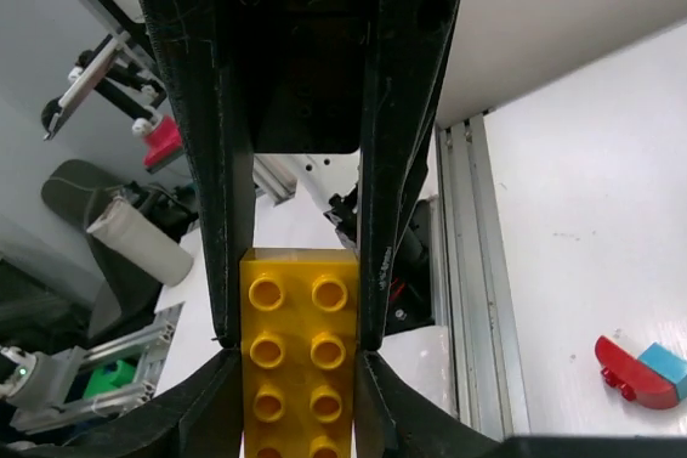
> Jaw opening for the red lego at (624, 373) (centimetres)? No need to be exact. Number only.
3
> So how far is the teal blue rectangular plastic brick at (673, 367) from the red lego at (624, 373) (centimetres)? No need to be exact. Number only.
3
